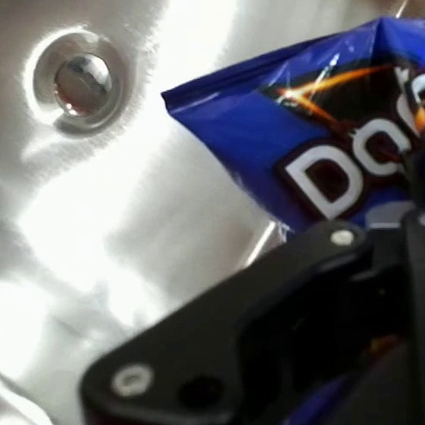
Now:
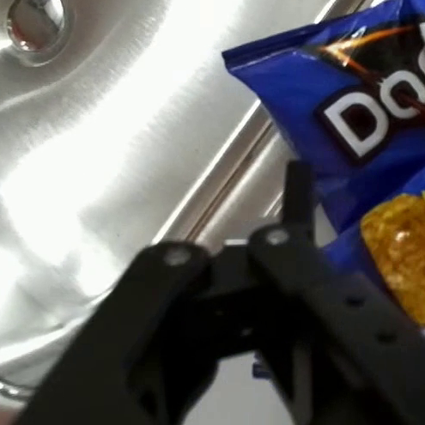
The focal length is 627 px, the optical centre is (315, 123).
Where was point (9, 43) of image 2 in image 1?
[58, 109]
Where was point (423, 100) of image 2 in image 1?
moved
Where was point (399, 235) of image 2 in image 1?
out of view
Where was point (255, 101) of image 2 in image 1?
hidden
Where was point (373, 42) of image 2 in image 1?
moved
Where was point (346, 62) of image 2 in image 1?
moved
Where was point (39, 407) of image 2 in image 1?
on the gripper
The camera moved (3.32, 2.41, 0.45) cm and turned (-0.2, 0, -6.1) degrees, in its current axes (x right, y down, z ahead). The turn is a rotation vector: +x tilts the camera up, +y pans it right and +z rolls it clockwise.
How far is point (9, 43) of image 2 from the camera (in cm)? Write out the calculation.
Match in image 1: (58, 109)
Lens distortion: small
With the camera's turn undone = (58, 109) rotated by (0.2, 0, 6.1) degrees = (61, 80)
Shift in x = 61 - 9 = 52 px
Pixels from centre = 61 - 315 = -254 px
Depth = (focal length * move right - pixels from centre * move ahead) / shift = (627 * 3.32 - (-254) * 0.45) / 52 = (2081.64 - (-114.3)) / 52 = 2195.94 / 52 = 42.2 cm
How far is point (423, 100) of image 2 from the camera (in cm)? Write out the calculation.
Match in image 1: it moved, so can't triangulate
Depth by eye: about 19.6 cm
